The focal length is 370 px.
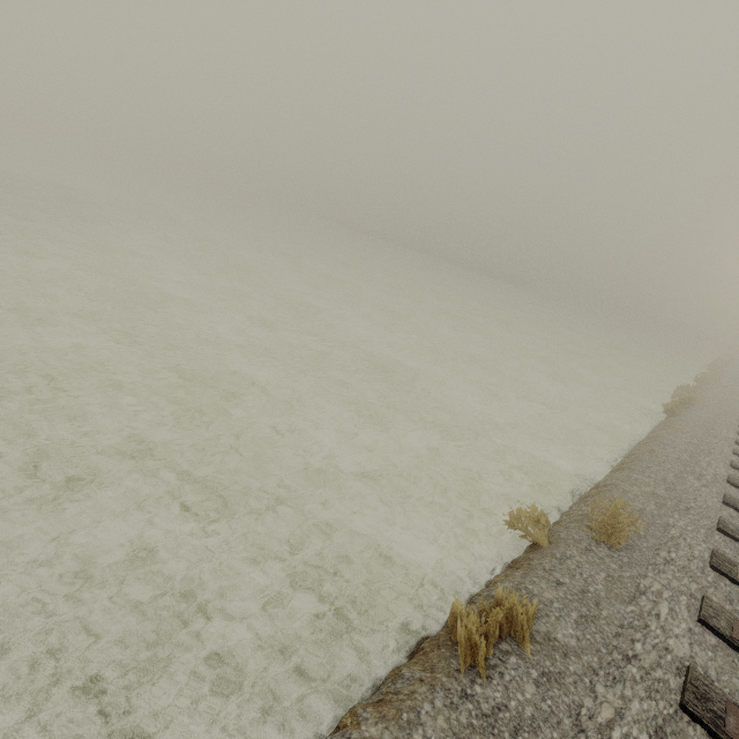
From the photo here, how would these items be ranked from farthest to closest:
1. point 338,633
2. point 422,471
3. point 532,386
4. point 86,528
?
point 532,386 > point 422,471 > point 86,528 > point 338,633

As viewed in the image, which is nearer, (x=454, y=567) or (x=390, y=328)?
(x=454, y=567)

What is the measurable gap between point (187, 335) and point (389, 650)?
896 centimetres

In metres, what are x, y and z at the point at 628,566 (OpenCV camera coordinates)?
(3.46, 2.62, 4.93)

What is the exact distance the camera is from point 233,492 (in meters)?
5.66

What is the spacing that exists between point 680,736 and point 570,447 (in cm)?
828

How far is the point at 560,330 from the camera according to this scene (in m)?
29.0

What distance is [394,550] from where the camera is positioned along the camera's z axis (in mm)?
5531

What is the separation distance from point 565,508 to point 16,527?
826 cm

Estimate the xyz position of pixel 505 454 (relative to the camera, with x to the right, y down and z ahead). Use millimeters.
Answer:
(3356, 2099, 9141)

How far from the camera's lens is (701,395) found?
1770cm

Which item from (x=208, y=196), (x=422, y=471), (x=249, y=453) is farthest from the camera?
(x=208, y=196)

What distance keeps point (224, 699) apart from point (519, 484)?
6591mm

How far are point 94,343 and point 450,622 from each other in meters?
8.98

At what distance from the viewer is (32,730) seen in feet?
9.62

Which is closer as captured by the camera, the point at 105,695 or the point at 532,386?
the point at 105,695

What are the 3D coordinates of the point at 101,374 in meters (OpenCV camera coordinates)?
(-5.38, 0.10, 7.40)

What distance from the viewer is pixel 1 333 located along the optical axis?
7.58 metres

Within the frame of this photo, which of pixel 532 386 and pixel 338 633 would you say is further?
pixel 532 386

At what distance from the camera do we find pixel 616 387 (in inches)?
728

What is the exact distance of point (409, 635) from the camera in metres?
4.21

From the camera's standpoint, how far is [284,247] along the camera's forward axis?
89.6ft
